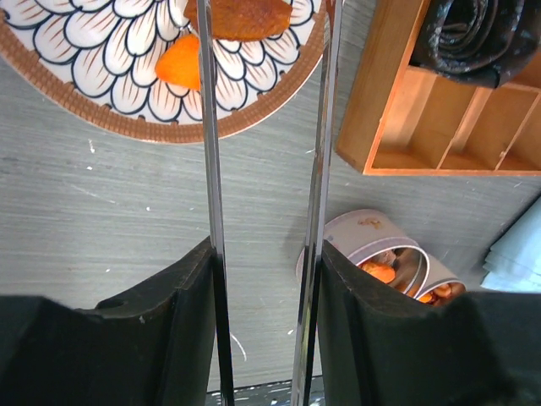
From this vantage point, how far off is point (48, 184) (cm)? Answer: 24.1 centimeters
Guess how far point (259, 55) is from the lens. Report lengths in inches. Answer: 9.1 inches
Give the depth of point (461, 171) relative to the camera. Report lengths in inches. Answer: 12.8 inches
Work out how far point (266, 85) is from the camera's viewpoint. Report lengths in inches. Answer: 9.2 inches
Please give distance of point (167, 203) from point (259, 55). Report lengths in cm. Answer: 14.2 centimeters
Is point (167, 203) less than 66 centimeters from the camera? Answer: Yes
